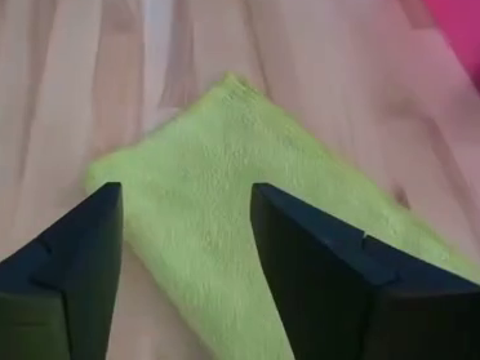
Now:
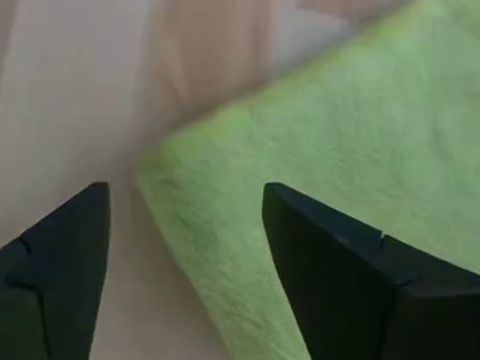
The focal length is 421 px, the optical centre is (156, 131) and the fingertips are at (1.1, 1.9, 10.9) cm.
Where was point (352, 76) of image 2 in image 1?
[184, 129]
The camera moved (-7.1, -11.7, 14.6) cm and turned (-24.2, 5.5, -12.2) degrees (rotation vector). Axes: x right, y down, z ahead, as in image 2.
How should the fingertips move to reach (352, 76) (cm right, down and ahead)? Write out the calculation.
Same point in image 1: (184, 129)
Lens distortion: small
Corrected for the turn = (184, 129) rotated by (24.2, -5.5, 12.2) degrees = (164, -57)
Parallax in x = 164 - 352 = -188 px
Pixels from centre = 164 - 156 = 8 px
Depth = (focal length × move right - pixels from centre × move ahead) / parallax = (421 × (-7.1) - 8 × 14.6) / (-188) = (-2989.1 - 116.8) / (-188) = -3105.9 / (-188) = 16.5 cm
Right of the camera = (x - centre x) × depth / focal length = (352 - 156) × 16.5 / 421 = 7.7 cm
Down from the camera = (y - centre y) × depth / focal length = (76 - 131) × 16.5 / 421 = -2.2 cm
From the fingertips = (right, down, depth) - fingertips = (7.7, -2.2, 16.5) - (1.1, 1.9, 10.9) = (6.6, -4.1, 5.6) cm
Would the fingertips close on that exact spot? no
